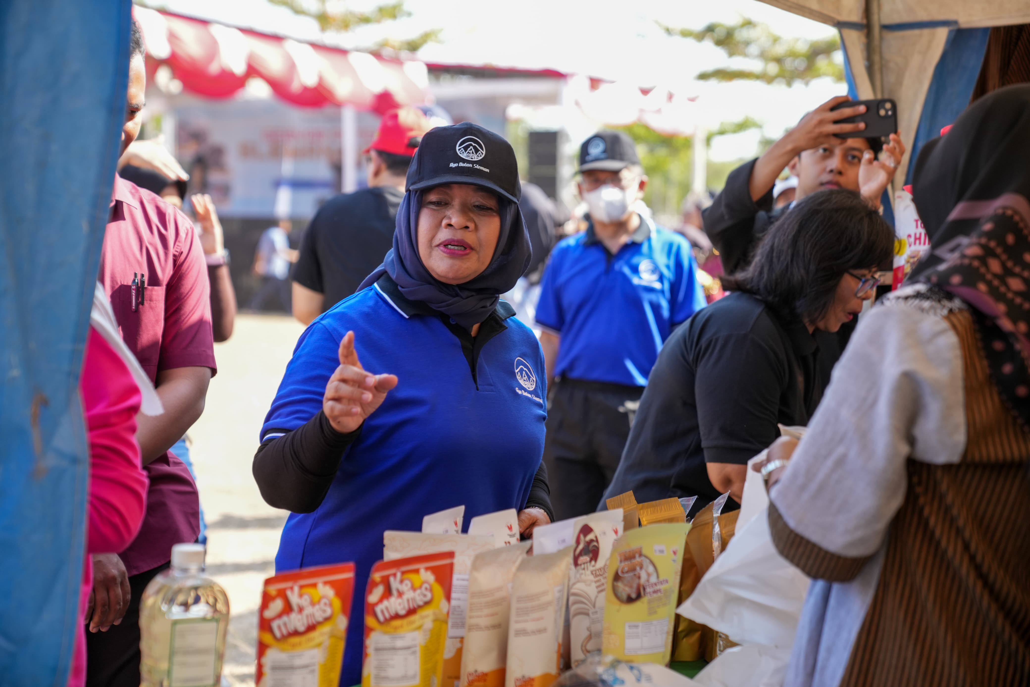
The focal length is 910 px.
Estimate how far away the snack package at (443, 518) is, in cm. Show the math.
Edges: (422, 519), (463, 519)
Physical size ≈ 6.9 cm
Size in the image = 463 − 422 = 41 px
Distance from the camera = focal length × physical size ÷ size in the image = 910 × 6.9 ÷ 41 = 153.1 cm
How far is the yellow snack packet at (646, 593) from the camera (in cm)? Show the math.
Edges: (653, 524), (632, 662)
Physical size ≈ 24.3 cm
Size in the image = √((653 − 632)² + (662 − 524)²) = 140 px
Distance from the camera = focal length × physical size ÷ size in the image = 910 × 24.3 ÷ 140 = 157.9 cm
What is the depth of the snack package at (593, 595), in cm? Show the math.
Edges: (591, 513), (579, 663)
Physical size ≈ 26.4 cm
Size in the image = √((591 − 579)² + (663 − 513)²) = 150 px
Distance from the camera = focal length × physical size ÷ size in the image = 910 × 26.4 ÷ 150 = 160.2 cm
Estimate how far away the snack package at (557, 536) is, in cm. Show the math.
Edges: (532, 554), (576, 519)
Physical size ≈ 9.5 cm
Size in the image = √((576 − 532)² + (554 − 519)²) = 56 px
Distance from the camera = focal length × physical size ÷ size in the image = 910 × 9.5 ÷ 56 = 154.4 cm
